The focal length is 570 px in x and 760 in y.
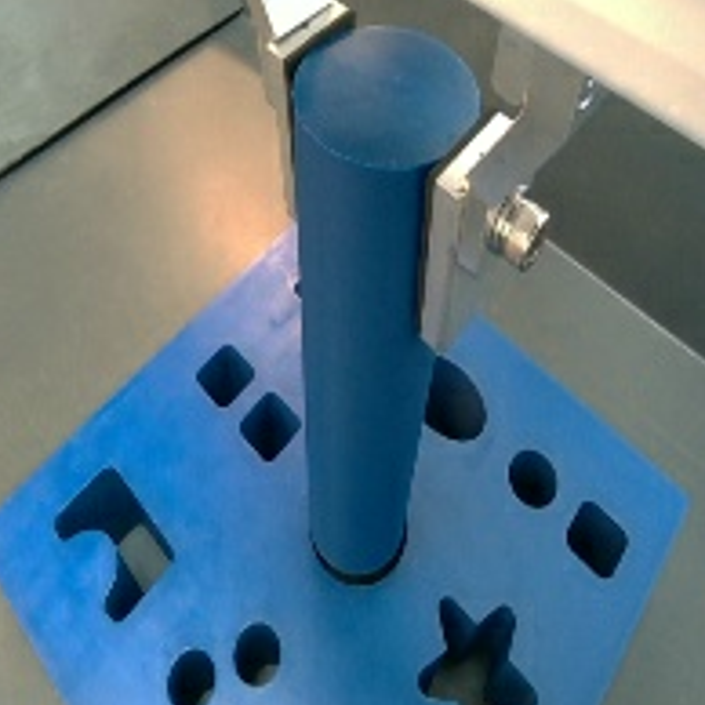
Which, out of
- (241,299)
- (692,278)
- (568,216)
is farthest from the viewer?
(568,216)

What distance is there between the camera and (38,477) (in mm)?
258

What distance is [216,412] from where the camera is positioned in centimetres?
27.5

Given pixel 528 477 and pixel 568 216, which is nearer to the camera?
pixel 528 477

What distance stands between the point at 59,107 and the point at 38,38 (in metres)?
0.040

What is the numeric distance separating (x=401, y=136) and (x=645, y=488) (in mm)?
210

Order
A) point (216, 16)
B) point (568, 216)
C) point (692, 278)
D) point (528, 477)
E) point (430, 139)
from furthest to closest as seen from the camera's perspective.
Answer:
1. point (216, 16)
2. point (568, 216)
3. point (692, 278)
4. point (528, 477)
5. point (430, 139)

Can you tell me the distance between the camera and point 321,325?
14.2 cm

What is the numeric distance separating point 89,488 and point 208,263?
16.4cm

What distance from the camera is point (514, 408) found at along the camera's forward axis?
0.919ft

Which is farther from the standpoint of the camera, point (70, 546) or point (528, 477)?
point (528, 477)

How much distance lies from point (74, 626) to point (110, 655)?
1.9 centimetres

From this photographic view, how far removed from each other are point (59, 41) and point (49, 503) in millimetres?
317

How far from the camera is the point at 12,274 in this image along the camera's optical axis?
1.258 ft

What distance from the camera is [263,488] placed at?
25.8 centimetres

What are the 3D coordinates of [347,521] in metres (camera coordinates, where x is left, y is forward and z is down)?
(0.002, 0.192, 0.043)

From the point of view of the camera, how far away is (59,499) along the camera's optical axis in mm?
253

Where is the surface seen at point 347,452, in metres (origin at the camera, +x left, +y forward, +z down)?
(0.002, 0.168, 0.022)

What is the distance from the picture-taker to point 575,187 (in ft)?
1.211

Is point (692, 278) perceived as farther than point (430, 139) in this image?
Yes

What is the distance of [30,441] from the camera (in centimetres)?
32.5

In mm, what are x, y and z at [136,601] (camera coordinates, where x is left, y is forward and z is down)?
(101, 262, 87)

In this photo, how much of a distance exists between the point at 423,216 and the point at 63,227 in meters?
0.364
